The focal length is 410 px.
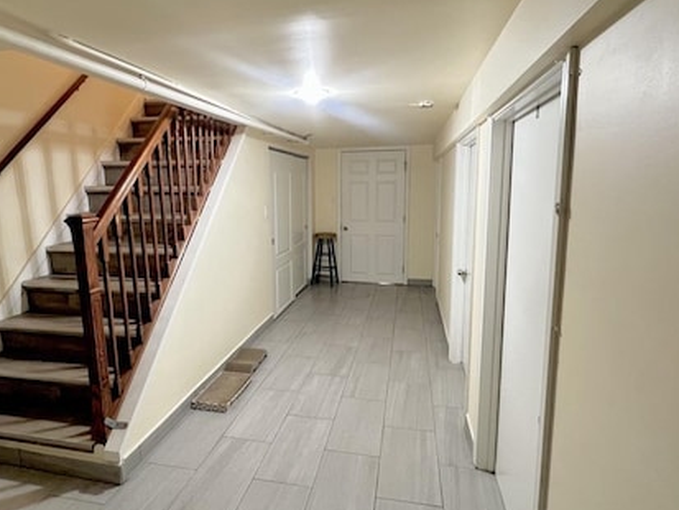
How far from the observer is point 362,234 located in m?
6.21

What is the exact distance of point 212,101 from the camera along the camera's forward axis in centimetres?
271

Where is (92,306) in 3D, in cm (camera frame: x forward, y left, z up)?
(193, 121, -25)

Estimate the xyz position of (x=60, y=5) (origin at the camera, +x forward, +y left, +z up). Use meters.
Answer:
(1.27, 0.93, 0.82)

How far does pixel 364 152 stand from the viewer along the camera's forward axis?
599 cm

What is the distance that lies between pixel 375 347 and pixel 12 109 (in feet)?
11.2

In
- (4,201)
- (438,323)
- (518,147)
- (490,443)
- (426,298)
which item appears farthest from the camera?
(426,298)

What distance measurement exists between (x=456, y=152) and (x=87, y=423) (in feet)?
11.0

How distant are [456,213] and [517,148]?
165cm

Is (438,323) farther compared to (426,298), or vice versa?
(426,298)

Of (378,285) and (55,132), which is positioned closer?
(55,132)

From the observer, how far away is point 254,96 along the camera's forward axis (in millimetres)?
2644

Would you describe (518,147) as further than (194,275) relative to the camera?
No

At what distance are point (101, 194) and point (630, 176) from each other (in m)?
3.59

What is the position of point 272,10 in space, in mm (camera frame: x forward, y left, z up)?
(1361, 234, 835)

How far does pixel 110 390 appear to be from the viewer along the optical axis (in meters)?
2.14

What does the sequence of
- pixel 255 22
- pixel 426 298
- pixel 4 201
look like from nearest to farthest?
pixel 255 22 < pixel 4 201 < pixel 426 298

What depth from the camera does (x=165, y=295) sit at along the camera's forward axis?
2552 millimetres

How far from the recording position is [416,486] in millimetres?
2113

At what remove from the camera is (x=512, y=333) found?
6.23 ft

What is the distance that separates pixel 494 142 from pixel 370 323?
2823 mm

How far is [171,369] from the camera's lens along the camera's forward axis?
250 centimetres

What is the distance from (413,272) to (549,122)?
4.79 metres
